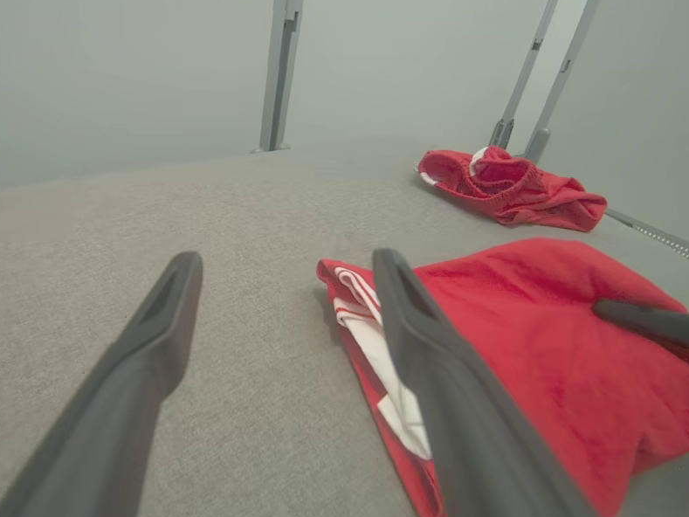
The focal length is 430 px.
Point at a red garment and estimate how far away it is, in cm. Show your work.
Position in the image: (513, 192)
Endpoints: (425, 154), (594, 225)
Size in the image = sqrt((594 - 425)^2 + (225 - 154)^2) = 183 px
True size ≈ 19.3 cm
Depth = focal length * true size / size in the image = 430 * 19.3 / 183 = 45.3 cm
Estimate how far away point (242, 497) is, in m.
0.178
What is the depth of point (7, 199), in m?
0.355
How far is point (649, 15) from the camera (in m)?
0.979
